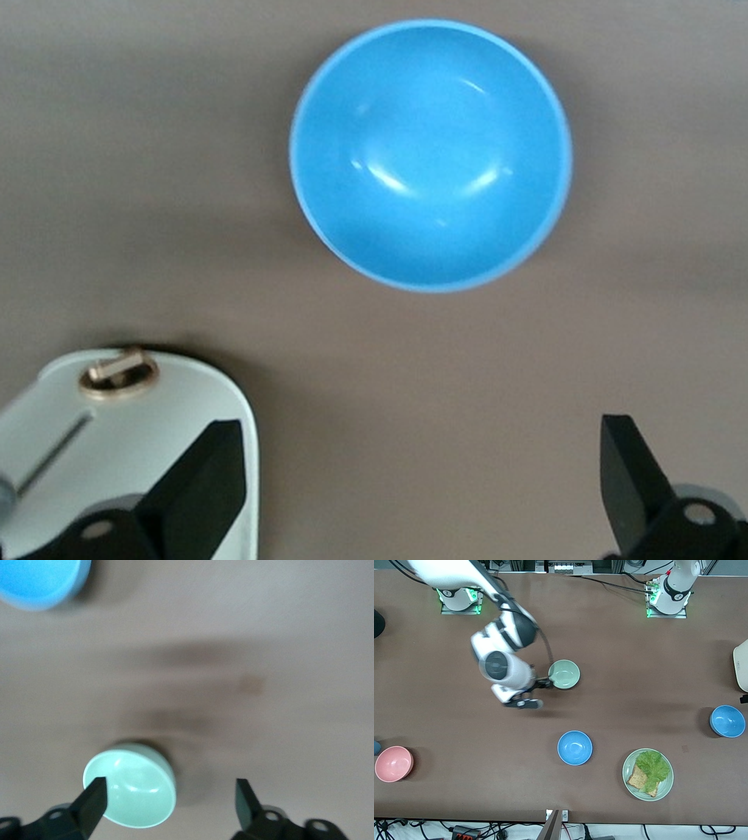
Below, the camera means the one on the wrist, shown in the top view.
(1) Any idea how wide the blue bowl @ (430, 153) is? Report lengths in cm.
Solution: roughly 13.6 cm
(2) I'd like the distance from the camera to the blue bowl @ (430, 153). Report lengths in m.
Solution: Roughly 0.333 m from the viewpoint.
